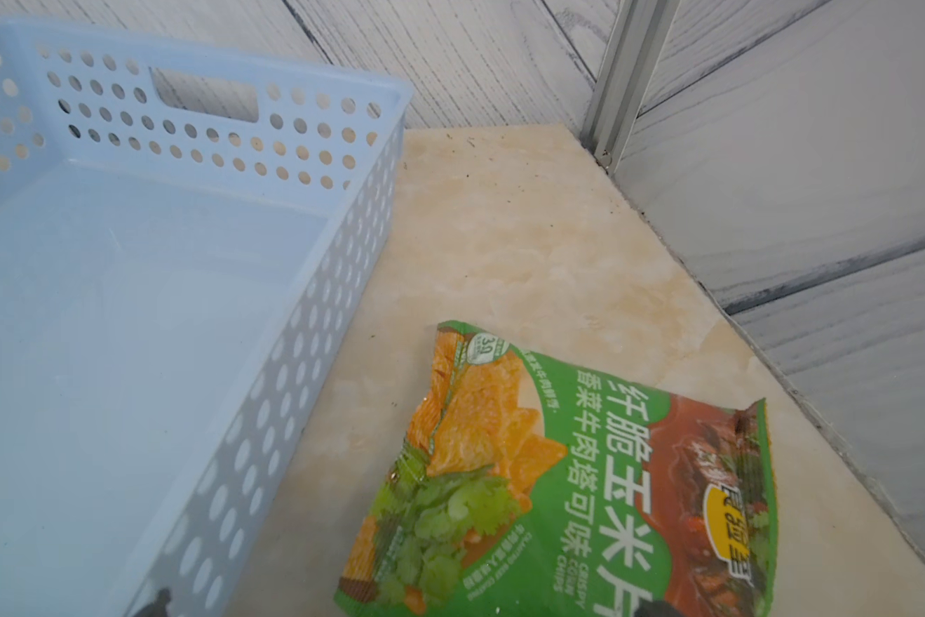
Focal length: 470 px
The jaws are nearer to one of the blue basket near x=55, y=271 and the green snack bag near x=574, y=496, namely the green snack bag.
